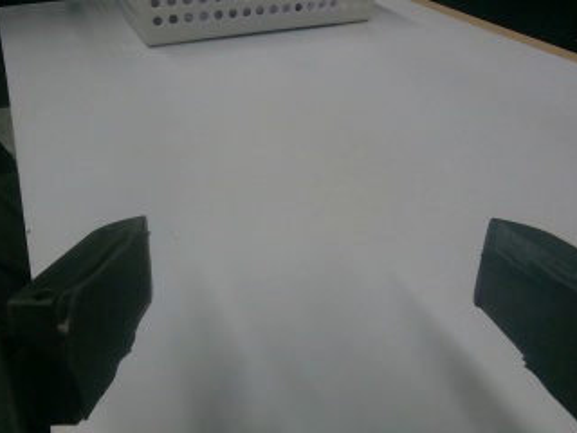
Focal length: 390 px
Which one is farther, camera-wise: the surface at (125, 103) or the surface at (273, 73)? The surface at (273, 73)
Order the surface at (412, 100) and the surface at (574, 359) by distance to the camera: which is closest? The surface at (574, 359)
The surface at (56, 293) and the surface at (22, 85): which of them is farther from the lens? The surface at (22, 85)
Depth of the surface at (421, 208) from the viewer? 224 millimetres
